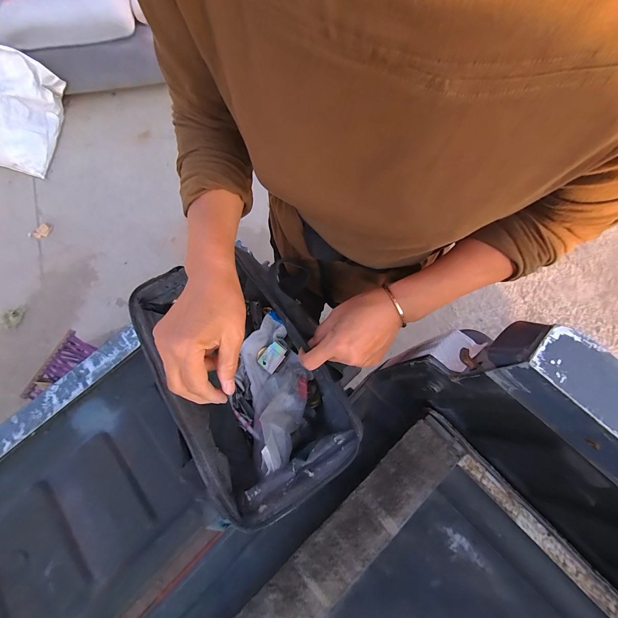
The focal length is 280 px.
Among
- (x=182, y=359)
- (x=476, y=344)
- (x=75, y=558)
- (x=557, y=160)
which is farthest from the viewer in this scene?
(x=75, y=558)

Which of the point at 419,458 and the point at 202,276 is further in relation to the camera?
the point at 419,458

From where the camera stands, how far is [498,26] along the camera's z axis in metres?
0.124

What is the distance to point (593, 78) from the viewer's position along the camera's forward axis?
140 millimetres

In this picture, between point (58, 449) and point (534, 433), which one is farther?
point (58, 449)

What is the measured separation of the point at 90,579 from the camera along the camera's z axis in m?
0.411

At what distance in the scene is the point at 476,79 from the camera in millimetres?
142

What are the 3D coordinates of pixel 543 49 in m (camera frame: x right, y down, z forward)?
(0.108, -0.119, 0.130)

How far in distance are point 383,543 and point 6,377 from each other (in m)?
1.672

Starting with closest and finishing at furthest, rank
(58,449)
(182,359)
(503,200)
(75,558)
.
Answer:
(503,200) < (182,359) < (75,558) < (58,449)

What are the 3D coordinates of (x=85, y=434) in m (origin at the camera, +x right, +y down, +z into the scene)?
(-0.395, 0.222, 0.498)

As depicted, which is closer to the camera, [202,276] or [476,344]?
[202,276]

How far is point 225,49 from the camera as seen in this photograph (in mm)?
198

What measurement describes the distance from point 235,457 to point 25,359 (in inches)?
59.39

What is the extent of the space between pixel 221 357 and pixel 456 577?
51.1 centimetres

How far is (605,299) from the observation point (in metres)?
1.396

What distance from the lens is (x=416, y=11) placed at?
124mm

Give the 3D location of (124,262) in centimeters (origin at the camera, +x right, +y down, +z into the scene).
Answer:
(-98.2, -24.6, 149.6)

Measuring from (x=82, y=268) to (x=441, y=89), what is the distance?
1.841 meters

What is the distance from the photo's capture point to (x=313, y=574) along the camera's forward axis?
40.6 centimetres

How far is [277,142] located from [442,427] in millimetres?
479

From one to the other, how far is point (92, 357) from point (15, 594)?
1.129ft

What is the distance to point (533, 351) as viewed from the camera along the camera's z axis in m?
0.201
